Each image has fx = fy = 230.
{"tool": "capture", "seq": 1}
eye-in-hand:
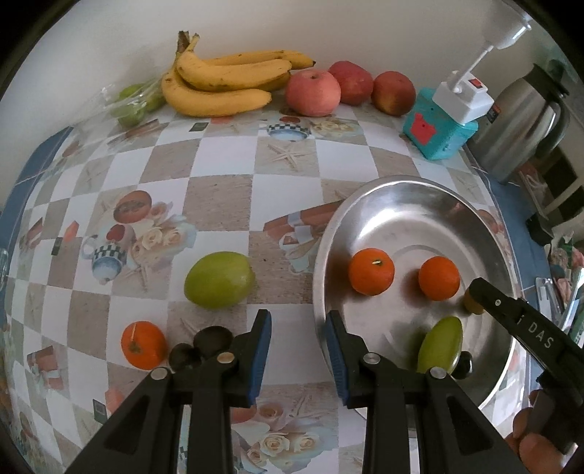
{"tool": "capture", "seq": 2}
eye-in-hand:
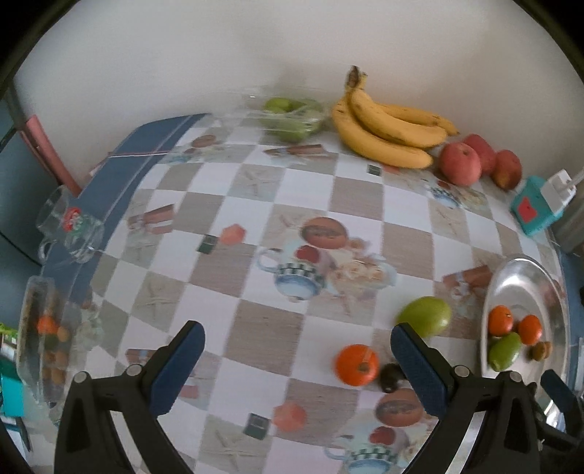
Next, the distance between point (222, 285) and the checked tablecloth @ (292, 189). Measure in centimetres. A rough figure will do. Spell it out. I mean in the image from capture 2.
Fourteen centimetres.
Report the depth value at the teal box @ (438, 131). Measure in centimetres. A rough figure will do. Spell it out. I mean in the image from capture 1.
Twenty-one centimetres.
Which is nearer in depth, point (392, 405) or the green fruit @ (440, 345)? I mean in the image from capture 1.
Point (392, 405).
